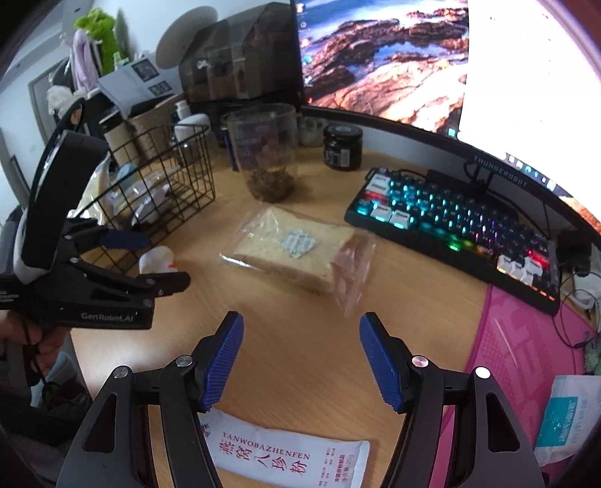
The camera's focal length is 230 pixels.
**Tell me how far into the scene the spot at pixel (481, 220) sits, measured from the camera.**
21.7 centimetres.

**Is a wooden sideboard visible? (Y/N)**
N.

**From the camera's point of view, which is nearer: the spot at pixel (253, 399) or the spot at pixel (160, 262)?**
The spot at pixel (253, 399).

